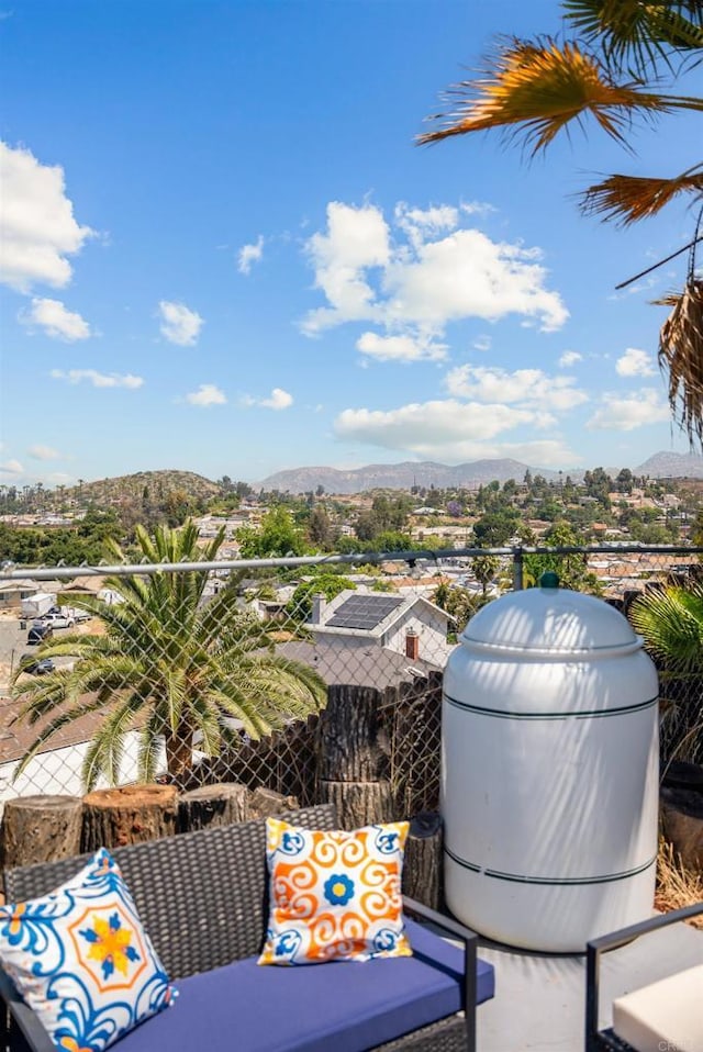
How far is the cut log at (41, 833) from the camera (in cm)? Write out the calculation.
Edges: (0, 832), (81, 832)
Physical size: about 30.3 cm
Apparent size = 81 - 0 = 81 px
Focal length: about 790 px
Distance = focal length * physical size / apparent size = 790 * 30.3 / 81 = 295.5 cm
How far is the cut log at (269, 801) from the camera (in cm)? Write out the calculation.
Edges: (247, 805), (296, 797)
Physical size: about 21.0 cm
Apparent size = sqrt((296 - 247)^2 + (805 - 797)^2) = 50 px
Distance = focal length * physical size / apparent size = 790 * 21.0 / 50 = 331.8 cm
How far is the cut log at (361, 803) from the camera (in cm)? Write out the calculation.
Edges: (321, 801), (393, 801)
Physical size: about 32.1 cm
Apparent size = 393 - 321 = 72 px
Distance = focal length * physical size / apparent size = 790 * 32.1 / 72 = 352.2 cm
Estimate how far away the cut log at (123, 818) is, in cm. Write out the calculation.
Edges: (82, 824), (177, 807)
Physical size: about 36.7 cm
Apparent size = sqrt((177 - 82)^2 + (824 - 807)^2) = 97 px
Distance = focal length * physical size / apparent size = 790 * 36.7 / 97 = 298.9 cm
